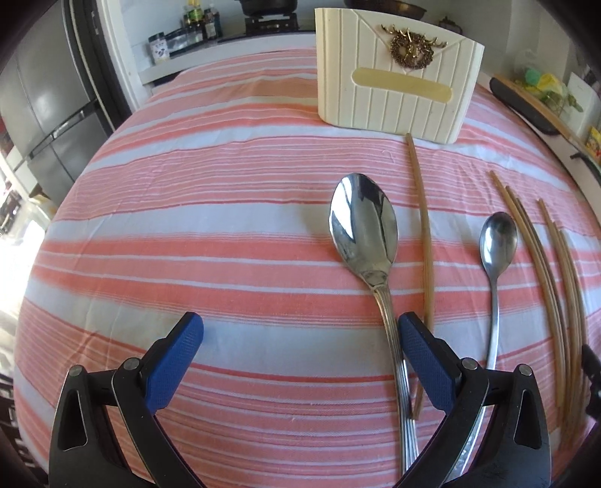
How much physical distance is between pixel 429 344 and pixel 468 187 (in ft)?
0.510

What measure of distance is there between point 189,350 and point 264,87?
336mm

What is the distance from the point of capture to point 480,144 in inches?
7.68

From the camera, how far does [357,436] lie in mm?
78

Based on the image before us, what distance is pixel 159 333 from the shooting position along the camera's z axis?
0.108 m

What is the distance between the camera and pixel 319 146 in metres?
0.184

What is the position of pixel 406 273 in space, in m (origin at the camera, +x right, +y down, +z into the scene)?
(0.061, 0.014, 0.121)

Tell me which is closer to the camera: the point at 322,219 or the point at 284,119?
the point at 322,219

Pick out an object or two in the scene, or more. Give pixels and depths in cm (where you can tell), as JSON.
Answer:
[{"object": "single chopstick", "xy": [422, 222], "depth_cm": 13.7}, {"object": "cream ribbed utensil holder", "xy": [397, 78], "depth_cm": 14.8}, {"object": "large steel spoon", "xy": [364, 229], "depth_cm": 12.1}, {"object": "fridge", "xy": [45, 112]}, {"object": "small spoon", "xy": [497, 240], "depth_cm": 11.2}]

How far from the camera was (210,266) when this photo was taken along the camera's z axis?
0.129 meters

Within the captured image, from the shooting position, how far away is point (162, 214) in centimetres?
15.5

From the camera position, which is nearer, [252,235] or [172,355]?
[172,355]

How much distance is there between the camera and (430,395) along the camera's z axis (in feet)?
0.214

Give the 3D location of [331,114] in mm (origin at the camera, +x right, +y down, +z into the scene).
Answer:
(32, -130, 197)

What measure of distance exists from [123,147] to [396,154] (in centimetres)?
33.3

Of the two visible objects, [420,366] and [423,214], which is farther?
[423,214]

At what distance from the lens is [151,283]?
124 millimetres

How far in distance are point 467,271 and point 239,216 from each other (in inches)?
6.02
